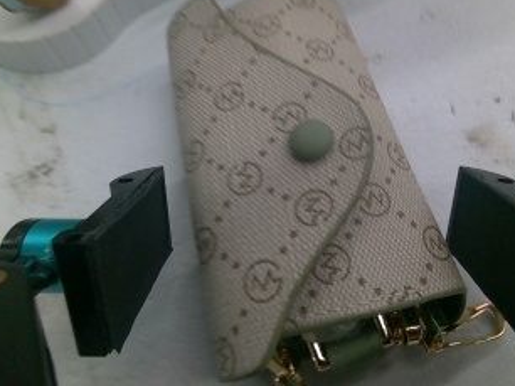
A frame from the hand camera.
From the camera, how far is the round grey-green snap? Its depth is about 8.3 centimetres.
Grasp planning: width of the round grey-green snap? The round grey-green snap: about 1.0 centimetres.
